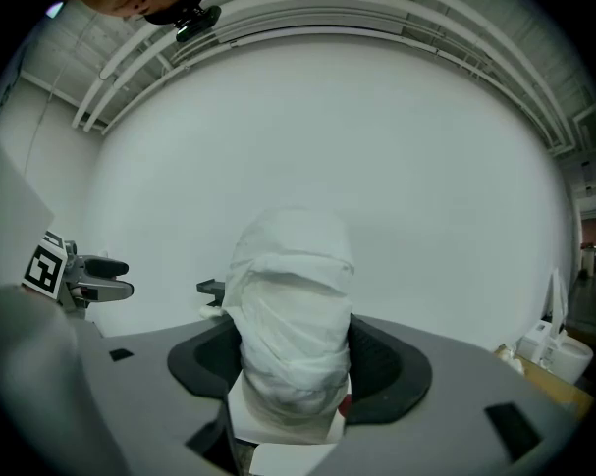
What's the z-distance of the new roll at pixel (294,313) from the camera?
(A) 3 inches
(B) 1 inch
(A) 3 inches
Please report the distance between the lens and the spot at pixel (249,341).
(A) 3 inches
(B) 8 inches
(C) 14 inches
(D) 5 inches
(A) 3 inches
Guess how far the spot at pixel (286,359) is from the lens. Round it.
3 inches
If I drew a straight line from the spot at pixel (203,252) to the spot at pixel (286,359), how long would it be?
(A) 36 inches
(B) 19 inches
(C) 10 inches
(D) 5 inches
(B) 19 inches
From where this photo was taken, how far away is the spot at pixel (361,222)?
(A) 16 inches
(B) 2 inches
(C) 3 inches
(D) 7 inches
(A) 16 inches
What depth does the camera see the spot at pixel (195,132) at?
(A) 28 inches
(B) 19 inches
(B) 19 inches
